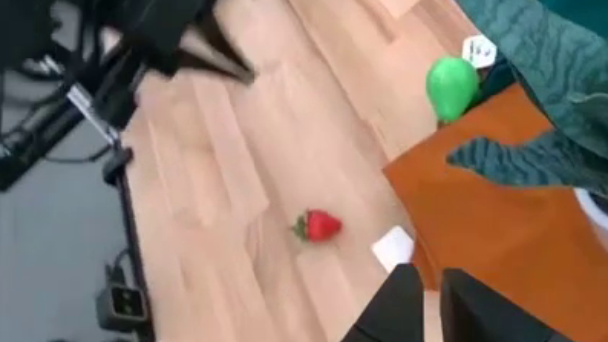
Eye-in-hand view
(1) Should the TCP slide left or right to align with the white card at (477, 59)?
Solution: Right.
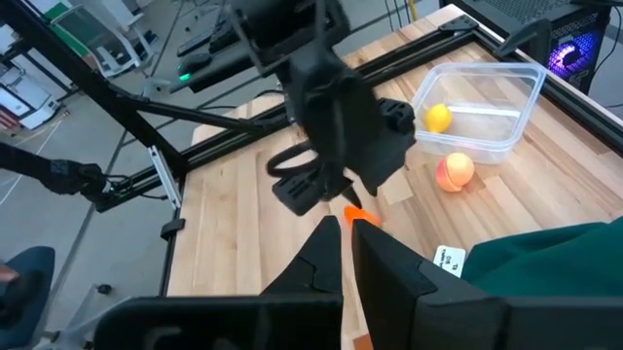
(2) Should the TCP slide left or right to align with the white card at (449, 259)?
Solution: Right.
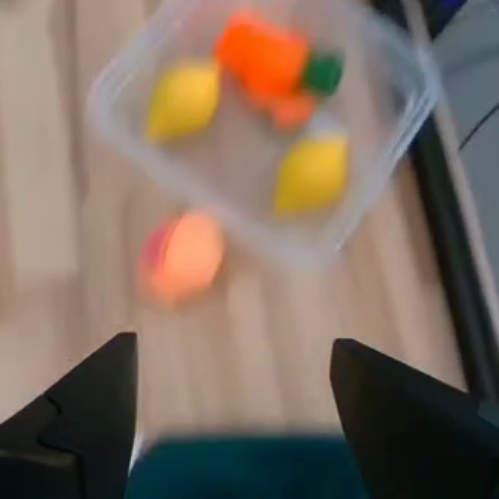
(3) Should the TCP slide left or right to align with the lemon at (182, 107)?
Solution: Left.
